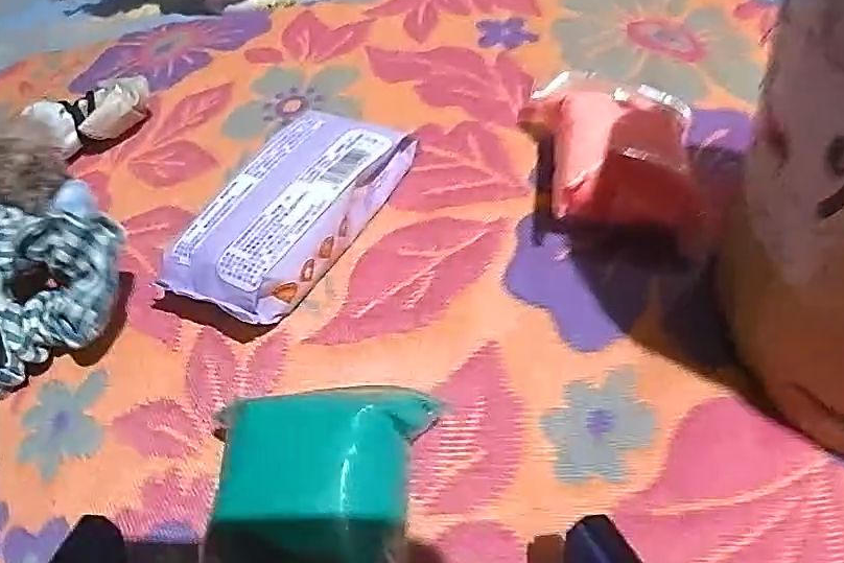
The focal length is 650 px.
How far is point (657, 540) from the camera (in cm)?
12.1
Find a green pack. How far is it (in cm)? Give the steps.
Position in the image: (318, 478)
Edge pixels: (218, 488), (406, 527)
Span in the image = √((406 - 218)² + (527 - 488)²) = 192 px
Real span ≈ 3.7 cm
Distance = focal length × real span / span in the image = 650 × 3.7 / 192 = 12.5 cm
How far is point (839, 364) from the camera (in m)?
0.107
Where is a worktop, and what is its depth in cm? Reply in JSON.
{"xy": [751, 552], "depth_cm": 11.4}
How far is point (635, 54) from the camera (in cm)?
22.6
